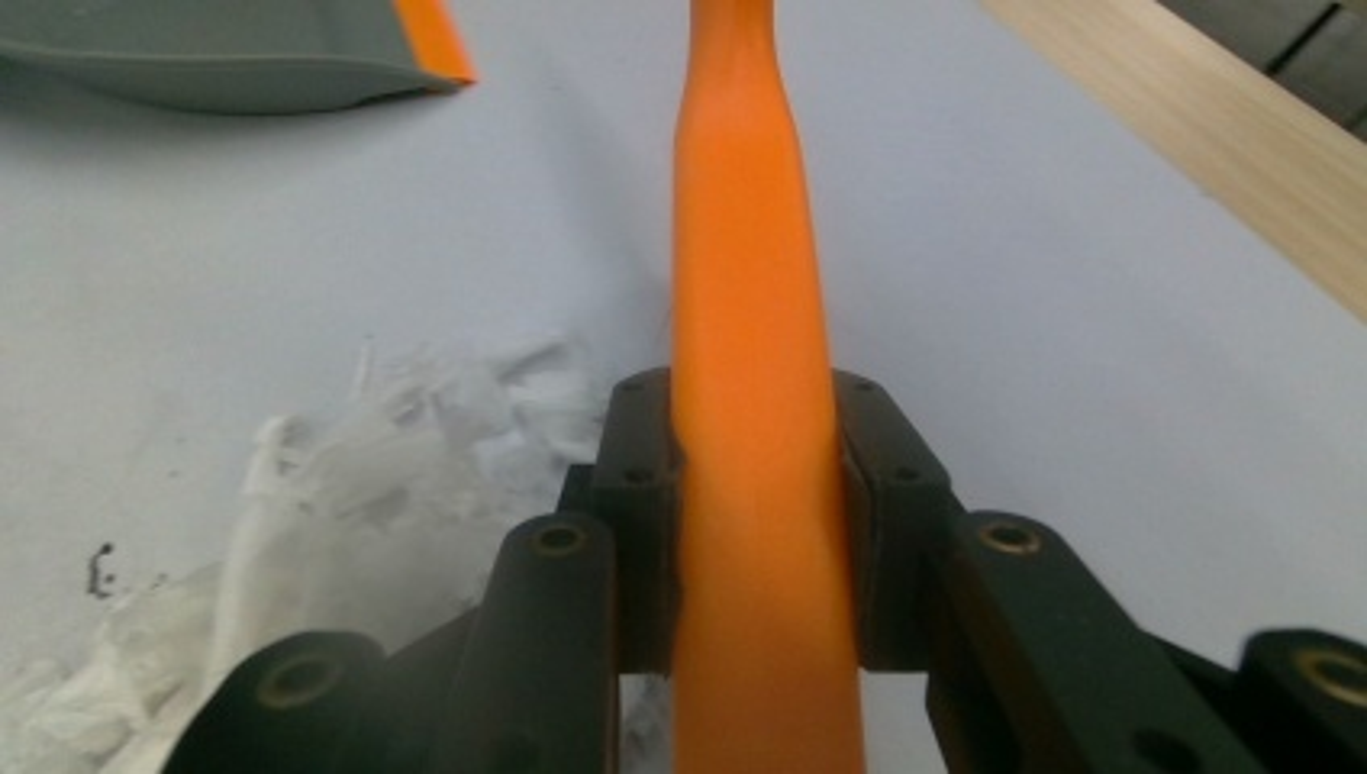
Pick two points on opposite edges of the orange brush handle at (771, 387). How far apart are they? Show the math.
Physical span ≈ 2.0 cm
Edges: (675, 387), (830, 387)
Apparent span = 830 − 675 = 155 px
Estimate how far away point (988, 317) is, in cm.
18.7
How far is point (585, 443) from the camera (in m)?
0.166
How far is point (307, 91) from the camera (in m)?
0.211
